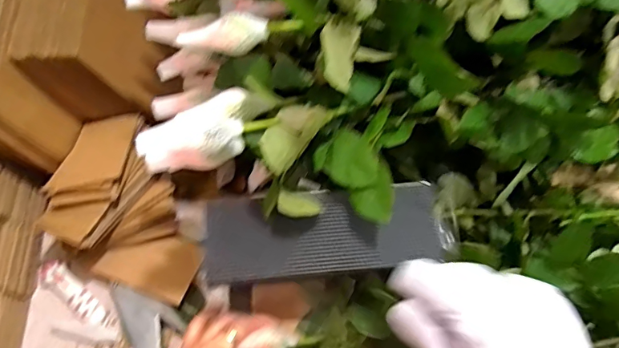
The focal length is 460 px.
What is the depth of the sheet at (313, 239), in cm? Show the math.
Endpoints: (202, 245), (446, 226)
True size ≈ 21.9 cm
Size in the image = √((446 − 202)² + (245 − 226)²) = 245 px
Depth = focal length × true size ÷ size in the image = 460 × 21.9 ÷ 245 = 41.1 cm
